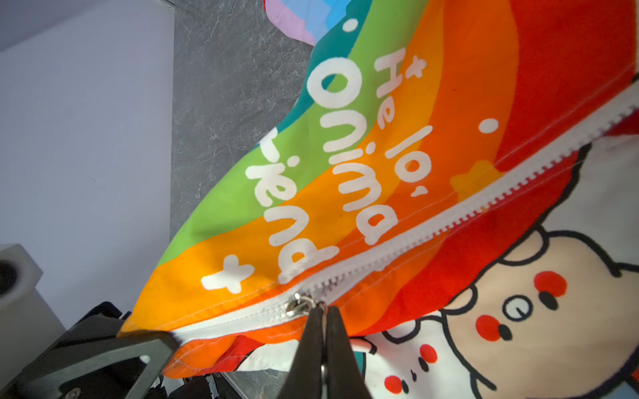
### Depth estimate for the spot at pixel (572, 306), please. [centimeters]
Roughly 10.8 centimeters from the viewpoint.

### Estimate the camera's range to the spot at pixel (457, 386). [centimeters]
Close to 13.1 centimeters.

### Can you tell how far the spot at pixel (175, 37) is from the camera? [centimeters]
Around 52.3 centimeters.

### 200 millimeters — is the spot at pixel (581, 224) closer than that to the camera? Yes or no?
yes

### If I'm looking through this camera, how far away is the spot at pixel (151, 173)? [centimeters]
Somewhere near 56.3 centimeters.

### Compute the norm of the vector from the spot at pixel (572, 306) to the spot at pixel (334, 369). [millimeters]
Estimated: 126 millimeters.

